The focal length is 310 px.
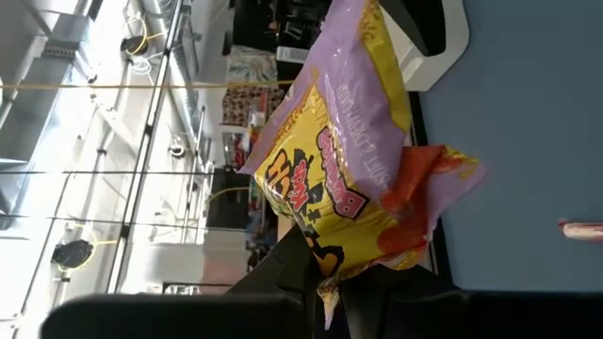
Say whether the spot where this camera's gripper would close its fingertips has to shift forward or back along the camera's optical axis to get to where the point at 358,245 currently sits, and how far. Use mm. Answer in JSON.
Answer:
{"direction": "back", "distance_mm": 36}

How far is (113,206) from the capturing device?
12.218 feet

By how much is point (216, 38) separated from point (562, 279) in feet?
17.427

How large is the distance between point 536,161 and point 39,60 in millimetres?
4149

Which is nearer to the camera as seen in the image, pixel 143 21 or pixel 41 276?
pixel 41 276

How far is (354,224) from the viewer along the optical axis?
0.238 ft

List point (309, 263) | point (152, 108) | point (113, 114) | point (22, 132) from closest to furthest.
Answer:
point (309, 263)
point (22, 132)
point (113, 114)
point (152, 108)

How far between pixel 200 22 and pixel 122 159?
2.475 meters

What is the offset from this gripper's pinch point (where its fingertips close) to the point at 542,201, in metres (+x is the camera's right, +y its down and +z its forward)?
(0.218, 0.008, 0.179)

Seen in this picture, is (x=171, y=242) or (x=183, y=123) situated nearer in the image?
(x=171, y=242)

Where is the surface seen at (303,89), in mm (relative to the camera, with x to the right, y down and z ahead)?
(0, -27, 99)

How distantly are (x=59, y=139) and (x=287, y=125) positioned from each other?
13.134 feet

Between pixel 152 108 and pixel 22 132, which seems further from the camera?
pixel 152 108

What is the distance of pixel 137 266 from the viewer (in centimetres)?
357.6

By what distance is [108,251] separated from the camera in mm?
3577

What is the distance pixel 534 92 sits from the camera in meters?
0.305

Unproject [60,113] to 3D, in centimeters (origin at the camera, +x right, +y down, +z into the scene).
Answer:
(-253.9, -61.5, 315.3)

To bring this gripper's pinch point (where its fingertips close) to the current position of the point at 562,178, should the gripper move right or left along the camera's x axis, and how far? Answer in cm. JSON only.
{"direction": "right", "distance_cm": 22.3}

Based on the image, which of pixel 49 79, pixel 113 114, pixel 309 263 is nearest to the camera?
pixel 309 263

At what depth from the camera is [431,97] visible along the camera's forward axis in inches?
19.40

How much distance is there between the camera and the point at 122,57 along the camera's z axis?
399.1cm

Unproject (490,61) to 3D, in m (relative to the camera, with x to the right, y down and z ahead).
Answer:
(0.226, -0.134, 0.367)

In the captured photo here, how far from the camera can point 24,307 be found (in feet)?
9.435

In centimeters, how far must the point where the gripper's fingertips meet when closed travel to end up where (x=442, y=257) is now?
37.6

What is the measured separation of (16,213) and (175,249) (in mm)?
1530

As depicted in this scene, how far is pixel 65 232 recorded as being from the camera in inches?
127.65

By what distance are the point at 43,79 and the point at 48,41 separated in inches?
17.90
